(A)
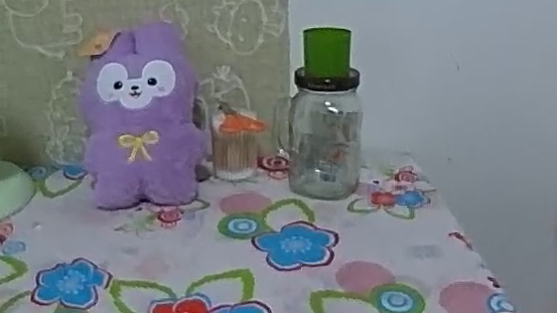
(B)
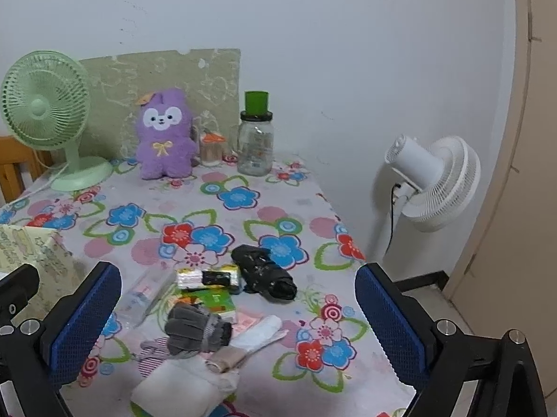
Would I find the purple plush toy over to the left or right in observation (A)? Left
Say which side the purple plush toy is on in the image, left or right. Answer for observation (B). Left
